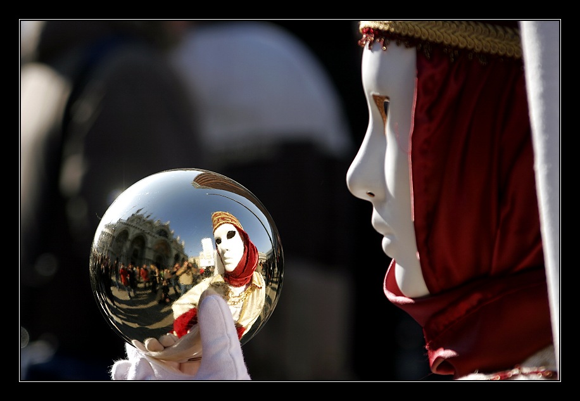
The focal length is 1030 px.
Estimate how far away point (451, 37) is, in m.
0.808
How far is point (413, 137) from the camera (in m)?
0.812
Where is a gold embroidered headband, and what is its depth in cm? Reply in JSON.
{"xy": [446, 36], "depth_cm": 80.9}
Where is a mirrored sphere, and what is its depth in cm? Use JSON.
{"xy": [184, 260], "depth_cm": 72.6}
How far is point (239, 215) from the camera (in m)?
0.755
